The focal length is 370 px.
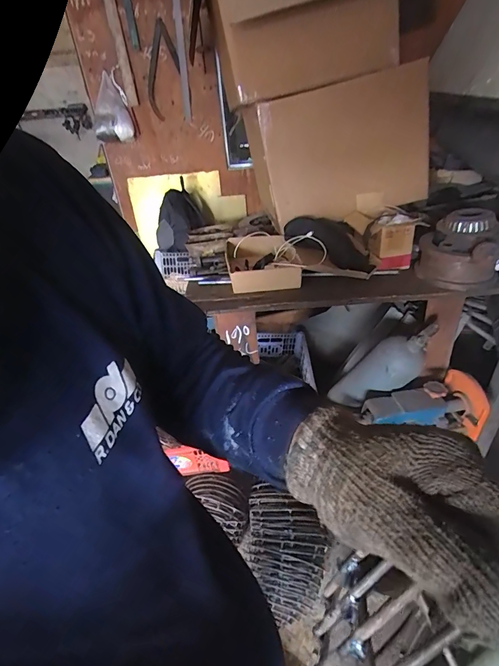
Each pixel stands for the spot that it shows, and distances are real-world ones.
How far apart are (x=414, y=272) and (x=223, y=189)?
1.126m

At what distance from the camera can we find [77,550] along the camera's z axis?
17.7 centimetres

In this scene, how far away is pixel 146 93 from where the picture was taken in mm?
1597

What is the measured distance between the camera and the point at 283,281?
1.108 metres

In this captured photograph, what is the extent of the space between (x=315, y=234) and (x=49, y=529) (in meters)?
1.124

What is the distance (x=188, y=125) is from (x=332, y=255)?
0.985 metres

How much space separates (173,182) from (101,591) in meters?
1.872

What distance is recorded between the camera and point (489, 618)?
13.3 centimetres

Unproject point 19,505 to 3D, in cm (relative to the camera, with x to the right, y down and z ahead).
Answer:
(-9.5, 7.1, 15.5)

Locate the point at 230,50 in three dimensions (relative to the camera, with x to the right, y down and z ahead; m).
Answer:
(-0.054, -0.780, 1.035)

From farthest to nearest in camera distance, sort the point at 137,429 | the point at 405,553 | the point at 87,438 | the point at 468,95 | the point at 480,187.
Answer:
the point at 480,187 > the point at 468,95 > the point at 137,429 > the point at 87,438 > the point at 405,553

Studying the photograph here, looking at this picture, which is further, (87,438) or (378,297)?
(378,297)

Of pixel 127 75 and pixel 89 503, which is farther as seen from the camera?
pixel 127 75

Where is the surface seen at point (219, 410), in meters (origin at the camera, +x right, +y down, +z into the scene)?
(-0.025, 0.064, 0.310)

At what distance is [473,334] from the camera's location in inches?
56.42

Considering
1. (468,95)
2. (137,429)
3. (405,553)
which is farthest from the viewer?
(468,95)

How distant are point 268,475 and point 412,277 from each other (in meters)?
1.015

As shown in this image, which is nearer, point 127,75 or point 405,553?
point 405,553

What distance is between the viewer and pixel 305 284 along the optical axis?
1.132m

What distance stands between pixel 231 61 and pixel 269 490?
4.324 feet

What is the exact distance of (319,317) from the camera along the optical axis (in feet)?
5.996

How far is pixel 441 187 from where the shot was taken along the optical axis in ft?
5.351

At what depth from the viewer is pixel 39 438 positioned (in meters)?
0.163
